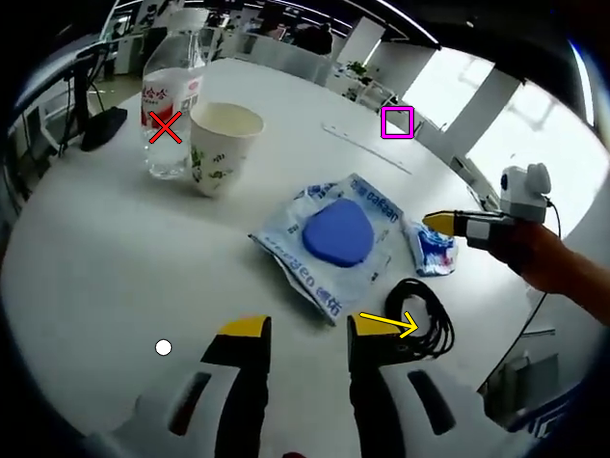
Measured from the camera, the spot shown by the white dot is 9.8cm away.
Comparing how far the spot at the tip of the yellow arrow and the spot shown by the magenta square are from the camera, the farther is the spot shown by the magenta square.
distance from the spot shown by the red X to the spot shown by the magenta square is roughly 359.5cm
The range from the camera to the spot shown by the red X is 13.0cm.
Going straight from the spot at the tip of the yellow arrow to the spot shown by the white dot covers 25.2cm.
